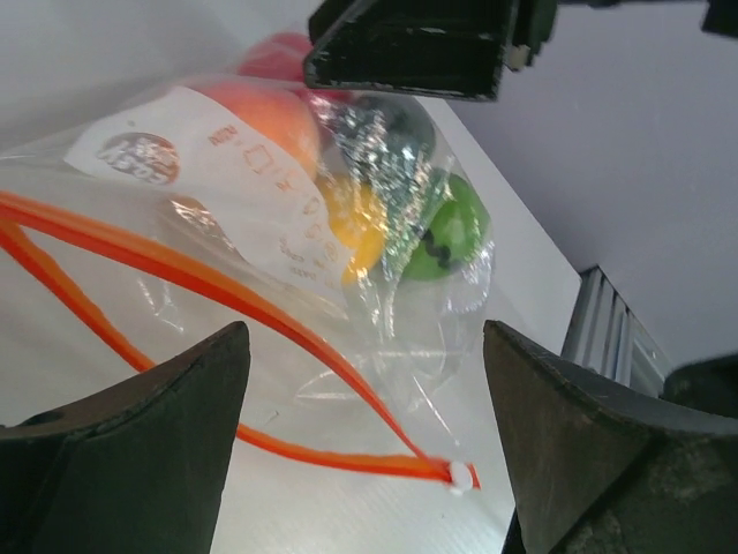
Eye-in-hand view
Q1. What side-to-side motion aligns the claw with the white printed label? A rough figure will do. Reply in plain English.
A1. Taken left-right from the claw, the white printed label is located 71 mm left.

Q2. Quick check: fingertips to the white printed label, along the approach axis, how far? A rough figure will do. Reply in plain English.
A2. Ignoring sideways offset, the white printed label is ahead of the fingertips along the approach axis by 68 mm.

